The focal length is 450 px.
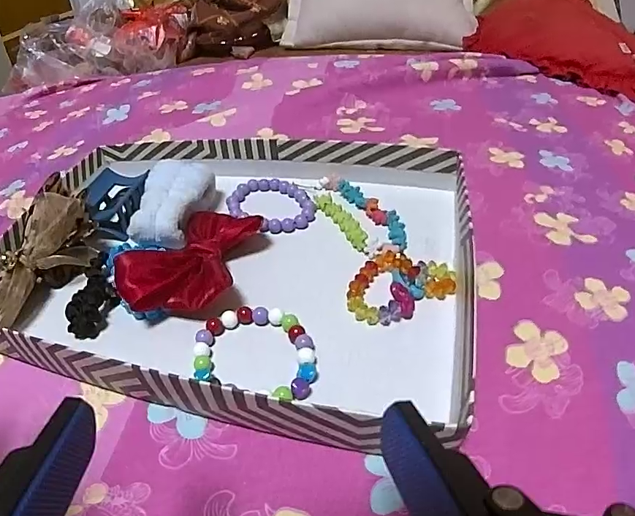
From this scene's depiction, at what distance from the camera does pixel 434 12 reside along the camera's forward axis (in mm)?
785

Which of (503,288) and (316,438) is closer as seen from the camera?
(316,438)

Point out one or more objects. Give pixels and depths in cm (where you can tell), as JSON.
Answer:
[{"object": "orange-mixed bracelet", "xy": [396, 287]}, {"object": "purple bead bracelet", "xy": [272, 206]}, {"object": "red bow", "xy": [180, 267], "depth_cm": 26.0}, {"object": "tray", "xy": [462, 224]}]

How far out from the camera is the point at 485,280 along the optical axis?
0.885ft

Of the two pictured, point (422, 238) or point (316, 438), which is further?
point (422, 238)

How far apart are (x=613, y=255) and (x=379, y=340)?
0.20 metres

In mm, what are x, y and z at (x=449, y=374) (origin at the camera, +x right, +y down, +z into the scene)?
(69, 58, 218)

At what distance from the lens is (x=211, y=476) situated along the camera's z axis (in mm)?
183

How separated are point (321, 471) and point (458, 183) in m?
0.23

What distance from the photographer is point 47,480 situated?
7.2 cm

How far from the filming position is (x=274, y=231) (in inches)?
12.39

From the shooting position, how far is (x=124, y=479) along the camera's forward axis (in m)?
0.18

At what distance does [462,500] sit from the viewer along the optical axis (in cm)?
7.7

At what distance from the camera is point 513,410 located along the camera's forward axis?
19.9 cm

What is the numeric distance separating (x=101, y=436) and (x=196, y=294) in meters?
0.10

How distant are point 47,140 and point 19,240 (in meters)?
0.32

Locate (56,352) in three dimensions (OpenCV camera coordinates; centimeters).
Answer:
(-13.5, 4.9, 20.2)

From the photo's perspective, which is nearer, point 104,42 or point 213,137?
point 213,137
